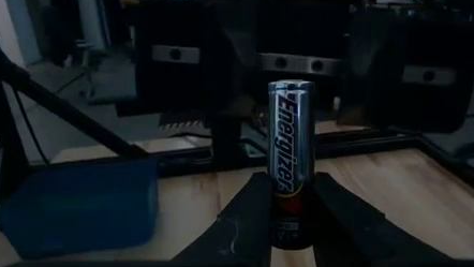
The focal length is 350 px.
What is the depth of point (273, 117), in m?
0.10
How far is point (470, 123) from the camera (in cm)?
282.9
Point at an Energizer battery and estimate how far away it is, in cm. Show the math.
Position in the image: (290, 118)
Edge pixels: (291, 80), (291, 249)
Size in the image = 249 - 80 = 169 px
Real size ≈ 4.9 cm
Distance = focal length × real size / size in the image = 350 × 4.9 / 169 = 10.1 cm
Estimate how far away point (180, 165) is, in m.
0.63
